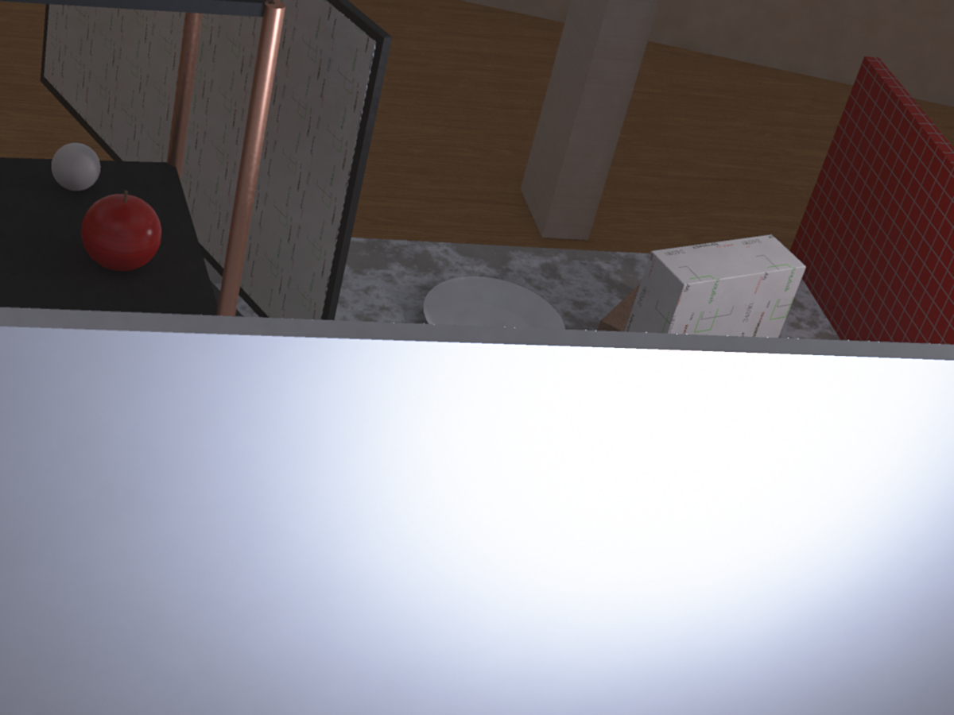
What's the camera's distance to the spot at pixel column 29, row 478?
3.7 ft.
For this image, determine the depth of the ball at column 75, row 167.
4.7 ft.
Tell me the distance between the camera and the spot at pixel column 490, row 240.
11.2 ft.
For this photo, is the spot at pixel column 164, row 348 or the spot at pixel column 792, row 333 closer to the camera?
The spot at pixel column 164, row 348.
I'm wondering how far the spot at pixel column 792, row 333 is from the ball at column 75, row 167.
3.1 ft.
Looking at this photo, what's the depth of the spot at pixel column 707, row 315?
5.7 ft.
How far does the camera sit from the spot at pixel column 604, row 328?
6.3 ft.
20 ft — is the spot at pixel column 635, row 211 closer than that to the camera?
Yes.
